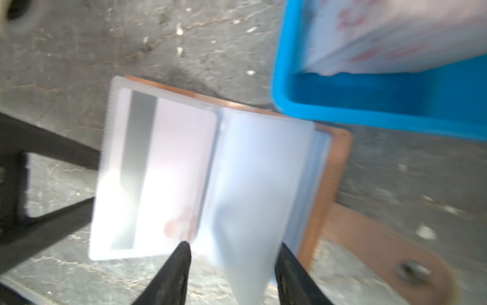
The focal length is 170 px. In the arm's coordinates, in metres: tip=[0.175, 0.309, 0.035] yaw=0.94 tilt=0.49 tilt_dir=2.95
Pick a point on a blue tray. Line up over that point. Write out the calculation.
Blue tray: pixel (435, 101)
Where the gripper would land: (243, 228)
Offset right in the image ≈ 0.106 m
Offset up in the image ≈ 0.077 m
Image right, in the arm's axes = (cos(yaw), sin(yaw)) = (cos(0.94), sin(0.94)) = (0.590, 0.808)
Image up, in the arm's axes = (-sin(yaw), cos(yaw)) = (-0.808, 0.590)
Move = offset right × image right + offset up × image up = 0.106 × (0.590, 0.808) + 0.077 × (-0.808, 0.590) = (0.000, 0.131) m
New position = tip + move = (0.175, 0.309) + (0.000, 0.131) = (0.175, 0.440) m
Distance to move = √(0.000² + 0.131²) = 0.131 m
Lined up before the move (within 0.02 m)? 0.131 ≥ 0.02, so no
